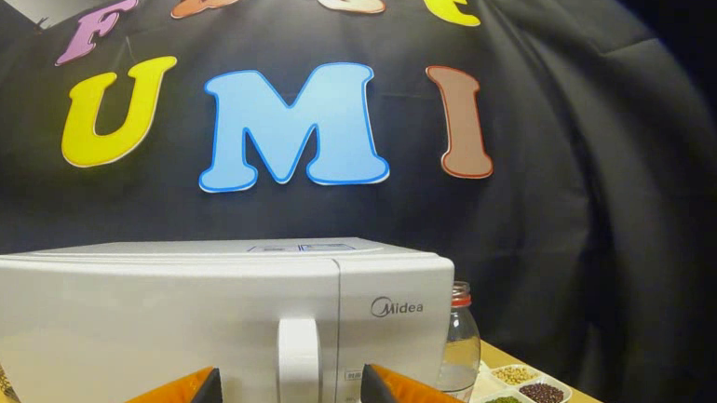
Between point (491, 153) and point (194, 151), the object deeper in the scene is point (491, 153).
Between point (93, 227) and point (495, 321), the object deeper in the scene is point (495, 321).
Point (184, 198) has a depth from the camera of 49 cm.
